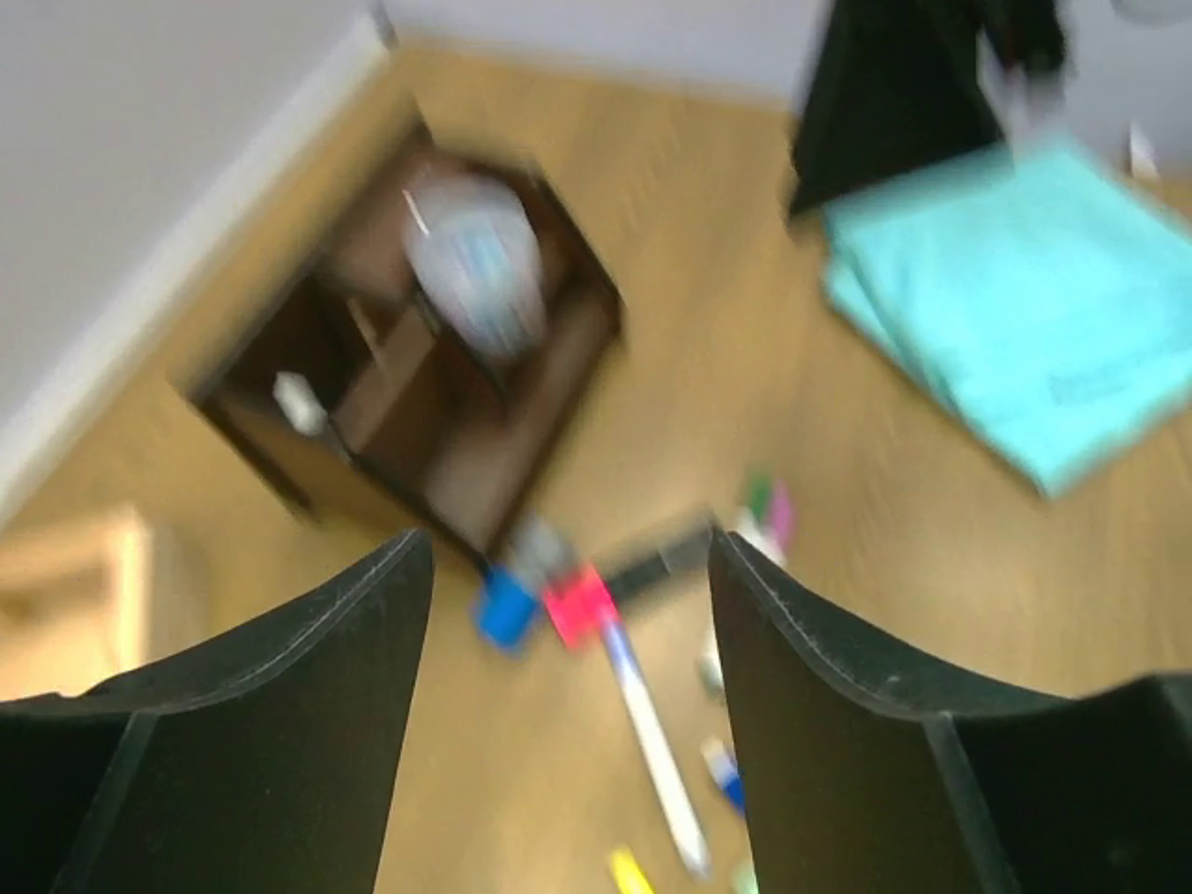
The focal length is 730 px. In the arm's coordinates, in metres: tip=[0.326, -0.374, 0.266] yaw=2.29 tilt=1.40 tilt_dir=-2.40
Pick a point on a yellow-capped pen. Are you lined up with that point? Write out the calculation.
Yellow-capped pen: at (623, 857)
Spot straight below the gripper: (634, 743)
Offset right in the picture ≈ -0.006 m
Offset up in the picture ≈ -0.051 m
Picture right, in the arm's axes = (cos(yaw), sin(yaw)) = (cos(2.29), sin(2.29)) = (-0.659, 0.752)
Picture up, in the arm's axes = (-sin(yaw), cos(yaw)) = (-0.752, -0.659)
Move = offset right · picture right + offset up · picture up = -0.006 · (-0.659, 0.752) + (-0.051) · (-0.752, -0.659) = (0.042, 0.029) m
New position = tip + move = (0.326, -0.374) + (0.042, 0.029) = (0.368, -0.345) m
Length of the move = √(0.042² + 0.029²) = 0.051 m
Lined up (within 0.02 m)? 0.051 ≥ 0.02, so no
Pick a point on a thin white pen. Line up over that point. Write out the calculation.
Thin white pen: at (663, 772)
Spot straight below the gripper: (634, 743)
Offset right in the picture ≈ 0.014 m
Offset up in the picture ≈ -0.014 m
Picture right, in the arm's axes = (cos(yaw), sin(yaw)) = (cos(2.29), sin(2.29)) = (-0.659, 0.752)
Picture up, in the arm's axes = (-sin(yaw), cos(yaw)) = (-0.752, -0.659)
Move = offset right · picture right + offset up · picture up = 0.014 · (-0.659, 0.752) + (-0.014) · (-0.752, -0.659) = (0.001, 0.020) m
New position = tip + move = (0.326, -0.374) + (0.001, 0.020) = (0.327, -0.354) m
Length of the move = √(0.001² + 0.020²) = 0.02002 m
Lined up before moving (within 0.02 m)? 0.02002 ≥ 0.02, so no
